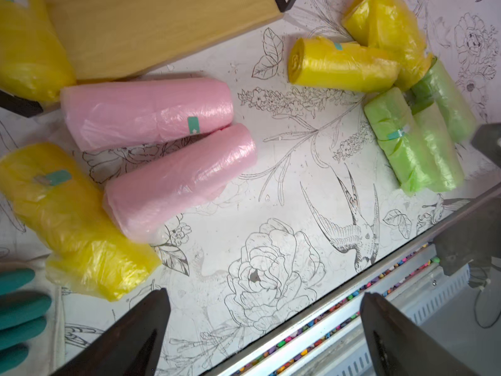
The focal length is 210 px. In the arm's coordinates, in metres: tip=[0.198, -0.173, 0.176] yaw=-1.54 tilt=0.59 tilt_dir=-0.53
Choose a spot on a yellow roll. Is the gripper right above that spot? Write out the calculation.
Yellow roll: pixel (73, 221)
Going straight down, the gripper lands at: (219, 233)
Error right in the picture ≈ -0.122 m
Error up in the picture ≈ 0.025 m
Picture right, in the arm's axes = (cos(yaw), sin(yaw)) = (cos(-1.54), sin(-1.54)) = (0.031, -1.000)
Picture up, in the arm's axes = (-sin(yaw), cos(yaw)) = (1.000, 0.031)
Move = error right * picture right + error up * picture up = -0.122 * (0.031, -1.000) + 0.025 * (1.000, 0.031) = (0.021, 0.123) m
Target = tip + move = (0.198, -0.173) + (0.021, 0.123) = (0.219, -0.050) m
Length of the move = sqrt(0.021^2 + 0.123^2) = 0.125 m
Lined up (within 0.02 m)? 0.125 >= 0.02, so no
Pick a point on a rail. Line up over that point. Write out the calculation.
Rail: pixel (333, 319)
Going straight down, the gripper lands at: (219, 233)
Error right in the picture ≈ 0.164 m
Error up in the picture ≈ -0.129 m
Picture right, in the arm's axes = (cos(yaw), sin(yaw)) = (cos(-1.54), sin(-1.54)) = (0.031, -1.000)
Picture up, in the arm's axes = (-sin(yaw), cos(yaw)) = (1.000, 0.031)
Move = error right * picture right + error up * picture up = 0.164 * (0.031, -1.000) + (-0.129) * (1.000, 0.031) = (-0.124, -0.168) m
Target = tip + move = (0.198, -0.173) + (-0.124, -0.168) = (0.074, -0.341) m
Length of the move = sqrt((-0.124)^2 + (-0.168)^2) = 0.209 m
Lined up to begin with (within 0.02 m)? 0.209 >= 0.02, so no
